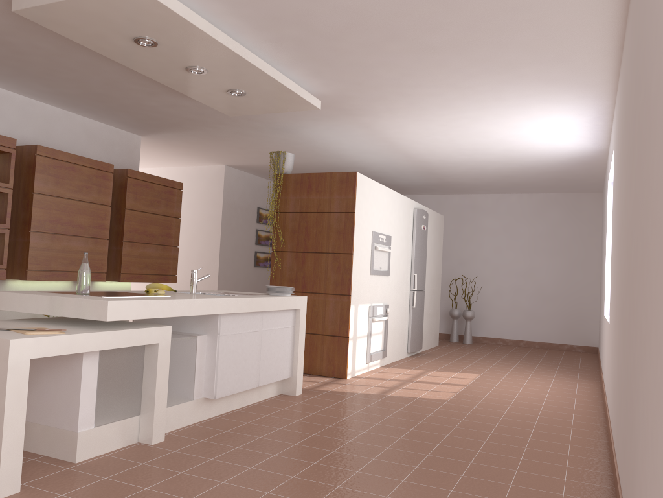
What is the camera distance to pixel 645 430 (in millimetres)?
1607

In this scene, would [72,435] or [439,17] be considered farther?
[439,17]

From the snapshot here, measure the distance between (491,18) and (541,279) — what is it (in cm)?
669

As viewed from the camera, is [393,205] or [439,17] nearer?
[439,17]

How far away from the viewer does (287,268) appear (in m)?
5.82

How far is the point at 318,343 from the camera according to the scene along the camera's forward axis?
563cm

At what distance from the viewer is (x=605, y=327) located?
5.74m

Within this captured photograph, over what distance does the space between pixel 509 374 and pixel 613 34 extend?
12.9 ft

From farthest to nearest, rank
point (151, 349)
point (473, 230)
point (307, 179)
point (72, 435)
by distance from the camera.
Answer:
point (473, 230)
point (307, 179)
point (151, 349)
point (72, 435)

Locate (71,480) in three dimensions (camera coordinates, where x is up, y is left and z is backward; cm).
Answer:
(-104, 116, -257)

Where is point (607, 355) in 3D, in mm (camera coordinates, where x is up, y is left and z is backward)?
(-884, -2293, -4767)

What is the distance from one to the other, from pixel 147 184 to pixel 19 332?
3.95 metres

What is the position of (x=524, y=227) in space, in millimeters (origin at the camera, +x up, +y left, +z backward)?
(345, -3161, -9423)

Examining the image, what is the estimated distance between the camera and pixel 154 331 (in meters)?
3.14

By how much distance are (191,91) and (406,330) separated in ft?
13.5

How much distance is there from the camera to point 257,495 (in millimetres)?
2516

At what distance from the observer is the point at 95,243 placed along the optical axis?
5697mm

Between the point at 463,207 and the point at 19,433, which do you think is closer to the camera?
the point at 19,433

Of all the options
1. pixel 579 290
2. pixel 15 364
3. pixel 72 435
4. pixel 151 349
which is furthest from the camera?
pixel 579 290

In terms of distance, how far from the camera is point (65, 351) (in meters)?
2.61

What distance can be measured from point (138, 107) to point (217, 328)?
9.37 feet

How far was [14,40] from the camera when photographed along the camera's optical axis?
4006 mm

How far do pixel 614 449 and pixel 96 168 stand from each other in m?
5.02
